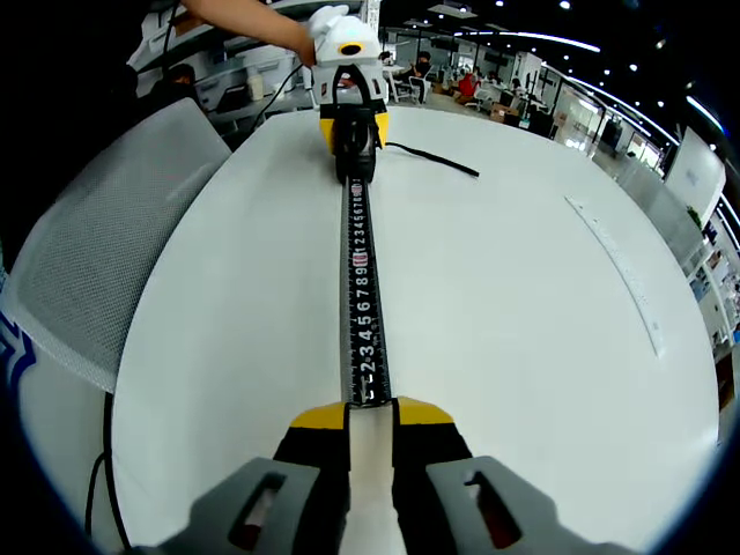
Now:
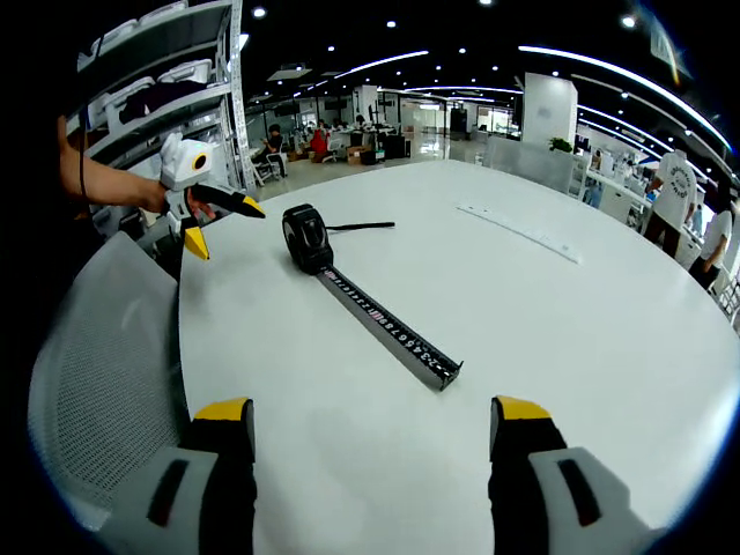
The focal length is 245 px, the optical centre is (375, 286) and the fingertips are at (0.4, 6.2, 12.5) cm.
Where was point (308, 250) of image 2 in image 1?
[343, 152]
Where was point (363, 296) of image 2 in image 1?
[367, 228]
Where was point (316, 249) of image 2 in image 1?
[354, 154]
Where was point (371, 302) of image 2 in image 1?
[369, 239]
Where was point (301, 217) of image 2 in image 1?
[349, 114]
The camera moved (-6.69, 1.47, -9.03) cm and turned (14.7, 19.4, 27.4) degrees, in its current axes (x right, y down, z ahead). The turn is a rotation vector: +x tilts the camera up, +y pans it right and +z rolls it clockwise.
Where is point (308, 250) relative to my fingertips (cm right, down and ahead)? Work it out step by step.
In image 1: (343, 152)
Lens distortion: large, but it mostly cancels out here
With the camera's turn undone = (343, 152) rotated by (-14.7, -19.4, -27.4) degrees = (212, 261)
Disparity in x = 212 − 308 = -96 px
Pixels from centre = 212 − 375 = -163 px
Depth = (focal length × move right − pixels from centre × move ahead) / disparity = (245 × (-6.69) − (-163) × (-9.03)) / (-96) = (-1639.05 − 1471.89) / (-96) = -3110.94 / (-96) = 32.4 cm
Right of the camera ≈ -9.2 cm
Down from the camera ≈ -4.9 cm
Offset = (right, down, depth) − fingertips = (-9.2, -4.9, 32.4) − (0.4, 6.2, 12.5) = (-9.6, -11.1, 19.9) cm
Between the fingers? no
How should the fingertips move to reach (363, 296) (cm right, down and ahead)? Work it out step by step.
In image 1: (367, 228)
Lens distortion: small
With the camera's turn undone = (367, 228) rotated by (-14.7, -19.4, -27.4) degrees = (271, 319)
Disparity in x = 271 − 363 = -92 px
Pixels from centre = 271 − 375 = -104 px
Depth = (focal length × move right − pixels from centre × move ahead) / disparity = (245 × (-6.69) − (-104) × (-9.03)) / (-92) = (-1639.05 − 939.12) / (-92) = -2578.17 / (-92) = 28.0 cm
Right of the camera = (x − centre x) × depth / focal length = (363 − 375) × 28.0 / 245 = -1.4 cm
Down from the camera = (y − centre y) × depth / focal length = (296 − 286) × 28.0 / 245 = 1.1 cm
Offset = (right, down, depth) − fingertips = (-1.4, 1.1, 28.0) − (0.4, 6.2, 12.5) = (-1.8, -5.1, 15.5) cm
Between the fingers? no
